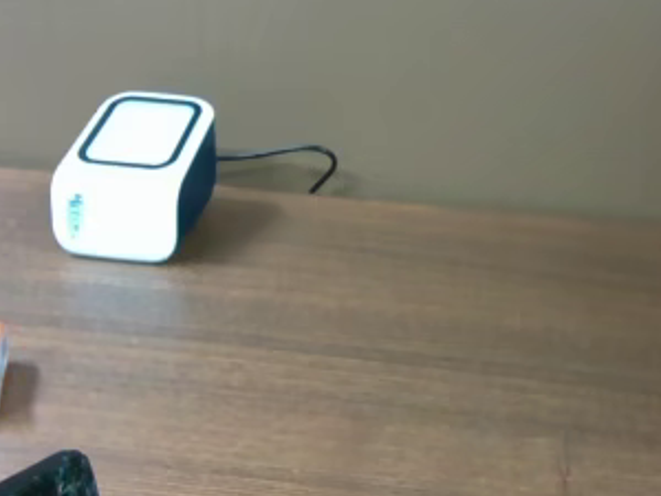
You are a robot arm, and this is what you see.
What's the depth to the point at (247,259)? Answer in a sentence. The z-distance from the camera to the point at (247,259) is 539 millimeters.
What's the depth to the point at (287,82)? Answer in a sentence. The z-distance from the camera to the point at (287,82) is 621 millimeters.
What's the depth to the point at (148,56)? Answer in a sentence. The z-distance from the camera to the point at (148,56) is 634 millimeters.
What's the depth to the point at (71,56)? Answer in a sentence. The z-distance from the camera to the point at (71,56) is 646 millimeters.
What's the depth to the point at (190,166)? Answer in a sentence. The z-distance from the camera to the point at (190,166) is 529 millimeters.
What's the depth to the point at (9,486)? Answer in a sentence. The z-distance from the camera to the point at (9,486) is 86 millimeters.
